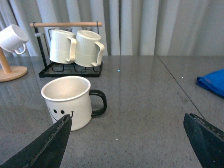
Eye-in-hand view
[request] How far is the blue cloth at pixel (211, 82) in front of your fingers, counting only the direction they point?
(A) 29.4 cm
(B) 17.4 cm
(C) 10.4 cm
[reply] (A) 29.4 cm
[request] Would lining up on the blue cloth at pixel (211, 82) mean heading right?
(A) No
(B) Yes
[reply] (B) Yes
